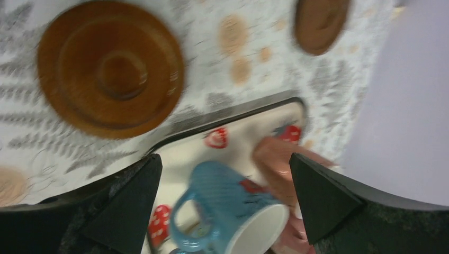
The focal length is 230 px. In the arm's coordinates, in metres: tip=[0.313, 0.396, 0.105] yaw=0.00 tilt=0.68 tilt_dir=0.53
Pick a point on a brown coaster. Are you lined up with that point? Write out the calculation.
Brown coaster: at (111, 63)
Where the gripper would land if lowered vertically: (168, 106)
Offset right in the picture ≈ -0.038 m
Offset up in the picture ≈ 0.046 m
Picture right, in the arm's axes = (cos(yaw), sin(yaw)) = (cos(0.00), sin(0.00)) = (1.000, 0.000)
Picture up, in the arm's axes = (-sin(yaw), cos(yaw)) = (0.000, 1.000)
Move = offset right * picture right + offset up * picture up = -0.038 * (1.000, 0.000) + 0.046 * (0.000, 1.000) = (-0.038, 0.046) m
Target = tip + move = (0.313, 0.396) + (-0.038, 0.046) = (0.275, 0.442) m
Distance to move = sqrt((-0.038)^2 + 0.046^2) = 0.060 m
Lined up (within 0.02 m)? 0.060 >= 0.02, so no
